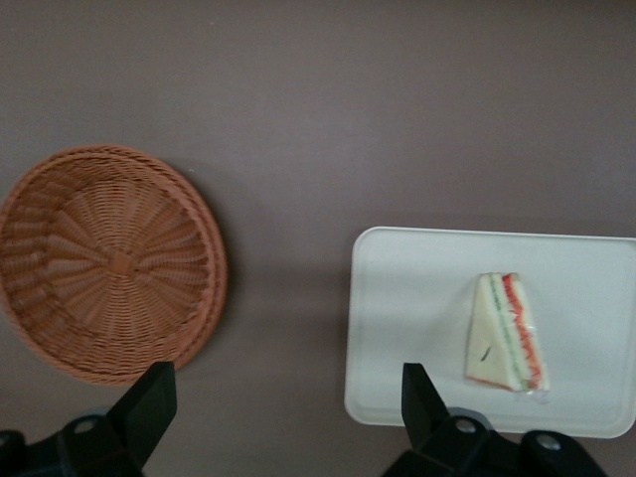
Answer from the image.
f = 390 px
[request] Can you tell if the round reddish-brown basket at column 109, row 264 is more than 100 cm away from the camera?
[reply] No.
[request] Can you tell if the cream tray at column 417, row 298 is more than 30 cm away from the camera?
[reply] Yes.
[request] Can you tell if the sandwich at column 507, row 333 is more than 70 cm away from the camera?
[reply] No.
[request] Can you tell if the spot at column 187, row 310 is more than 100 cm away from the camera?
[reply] No.
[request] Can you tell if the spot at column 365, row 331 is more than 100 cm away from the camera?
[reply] No.
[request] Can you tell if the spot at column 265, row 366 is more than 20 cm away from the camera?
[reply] Yes.
